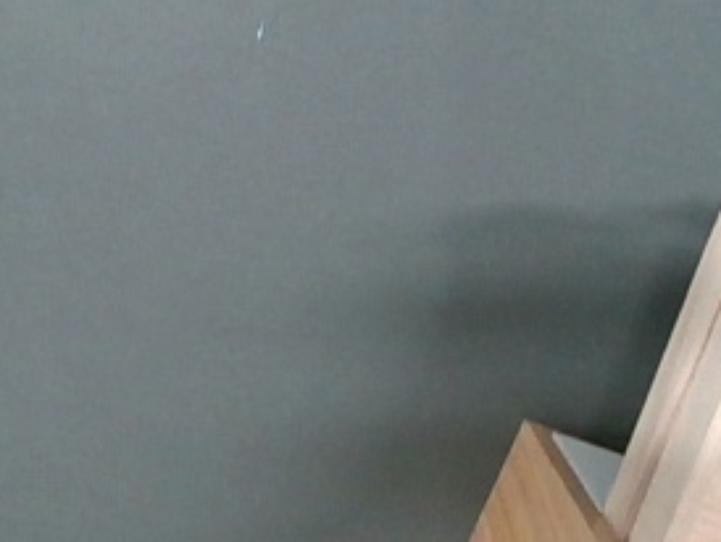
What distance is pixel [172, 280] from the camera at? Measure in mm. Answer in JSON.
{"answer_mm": 548}
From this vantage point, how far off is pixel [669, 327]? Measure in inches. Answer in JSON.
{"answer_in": 22.3}
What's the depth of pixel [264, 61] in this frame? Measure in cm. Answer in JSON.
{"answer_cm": 52.6}
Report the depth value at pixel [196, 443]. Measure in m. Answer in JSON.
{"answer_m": 0.569}
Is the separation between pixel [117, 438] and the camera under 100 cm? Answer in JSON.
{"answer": true}
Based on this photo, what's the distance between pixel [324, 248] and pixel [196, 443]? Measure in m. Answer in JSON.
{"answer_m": 0.134}
